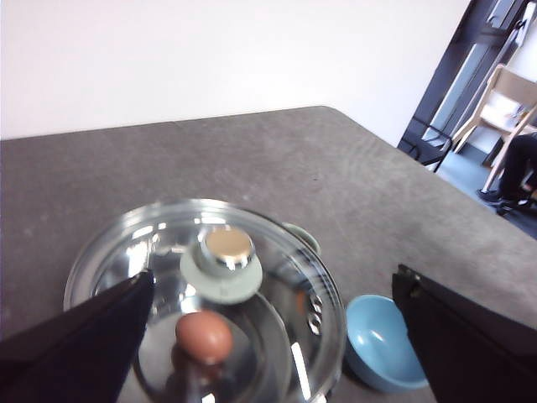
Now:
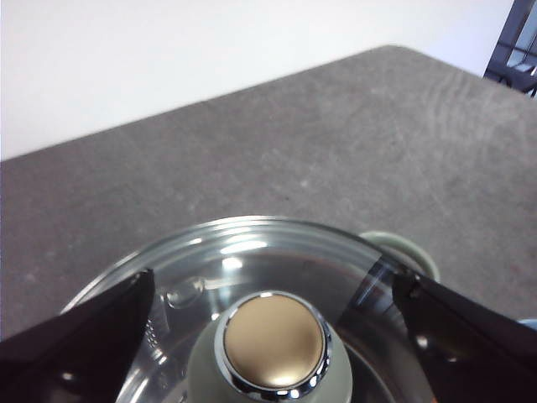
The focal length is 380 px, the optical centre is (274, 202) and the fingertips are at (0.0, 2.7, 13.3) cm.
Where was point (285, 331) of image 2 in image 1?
[235, 244]
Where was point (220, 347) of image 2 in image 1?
[204, 246]
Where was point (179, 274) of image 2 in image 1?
[166, 230]
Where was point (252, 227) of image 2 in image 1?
[215, 208]
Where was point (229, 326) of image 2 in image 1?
[207, 239]
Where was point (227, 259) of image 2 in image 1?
[197, 226]
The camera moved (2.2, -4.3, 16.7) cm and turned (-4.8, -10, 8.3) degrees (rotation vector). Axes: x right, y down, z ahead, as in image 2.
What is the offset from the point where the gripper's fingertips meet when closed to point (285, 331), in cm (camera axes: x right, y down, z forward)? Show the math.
Match in image 1: (235, 244)
Lens distortion: small
Without the rotation = (235, 244) rotated by (4.8, 10, -8.3) degrees = (305, 212)
Disparity in y = 212 - 331 = -119 px
Pixels from centre = 212 - 202 = 10 px
Depth = (focal length * move down - pixels from centre * move ahead) / disparity = (380 * (-4.3) - 10 * 16.7) / (-119) = (-1634 - 167) / (-119) = -1801 / (-119) = 15.1 cm
Right of the camera = (x - centre x) * depth / focal length = (285 - 274) * 15.1 / 380 = 0.4 cm
Down from the camera = (y - centre y) * depth / focal length = (331 - 202) * 15.1 / 380 = 5.1 cm
From the fingertips = (right, down, depth) - fingertips = (0.4, 5.1, 15.1) - (0.0, 2.7, 13.3) = (0.4, 2.4, 1.8) cm
Between the fingers? no
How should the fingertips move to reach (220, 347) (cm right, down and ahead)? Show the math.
Match in image 1: (204, 246)
Lens distortion: small
Without the rotation = (204, 246) rotated by (4.8, 10, -8.3) degrees = (276, 218)
Disparity in y = 218 - 347 = -129 px
Pixels from centre = 218 - 202 = 16 px
Depth = (focal length * move down - pixels from centre * move ahead) / disparity = (380 * (-4.3) - 16 * 16.7) / (-129) = (-1634 - 267.2) / (-129) = -1901.2 / (-129) = 14.7 cm
Right of the camera = (x - centre x) * depth / focal length = (220 - 274) * 14.7 / 380 = -2.1 cm
Down from the camera = (y - centre y) * depth / focal length = (347 - 202) * 14.7 / 380 = 5.6 cm
From the fingertips = (right, down, depth) - fingertips = (-2.1, 5.6, 14.7) - (0.0, 2.7, 13.3) = (-2.1, 2.9, 1.4) cm
Between the fingers? no
